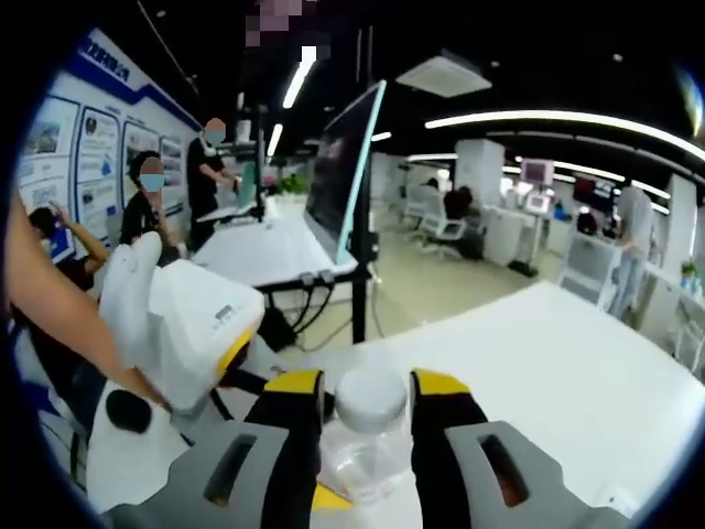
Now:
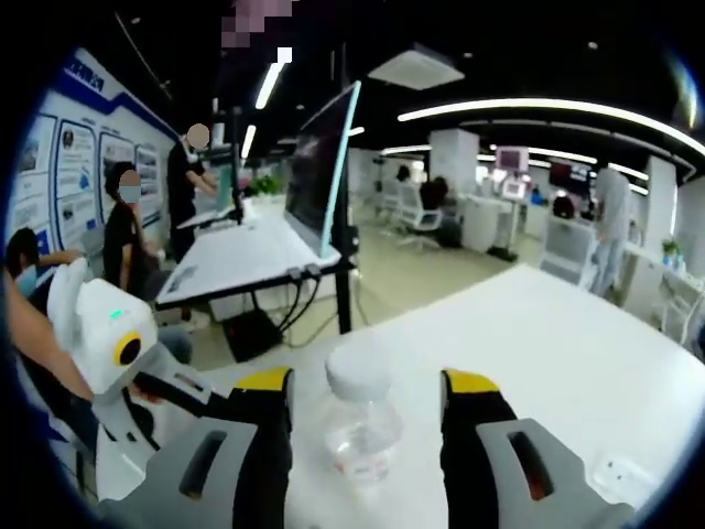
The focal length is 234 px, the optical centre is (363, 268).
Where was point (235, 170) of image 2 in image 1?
[258, 167]
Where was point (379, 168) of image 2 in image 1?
[404, 174]
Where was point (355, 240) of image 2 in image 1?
[374, 247]
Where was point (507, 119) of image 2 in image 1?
[533, 131]
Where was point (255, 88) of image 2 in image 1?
[281, 87]
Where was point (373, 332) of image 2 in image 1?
[387, 344]
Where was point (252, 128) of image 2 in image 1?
[279, 127]
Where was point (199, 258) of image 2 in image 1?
[213, 254]
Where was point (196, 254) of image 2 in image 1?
[211, 249]
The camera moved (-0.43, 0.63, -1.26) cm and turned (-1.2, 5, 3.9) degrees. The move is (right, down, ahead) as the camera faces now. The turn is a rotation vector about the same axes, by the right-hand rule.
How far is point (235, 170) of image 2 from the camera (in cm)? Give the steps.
Match in image 1: (258, 167)
Lens distortion: too large to triangulate
Depth by eye ≈ 106.2 cm
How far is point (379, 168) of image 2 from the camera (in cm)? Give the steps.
Match in image 1: (404, 174)
Lens distortion: too large to triangulate
Depth by eye ≈ 495.4 cm
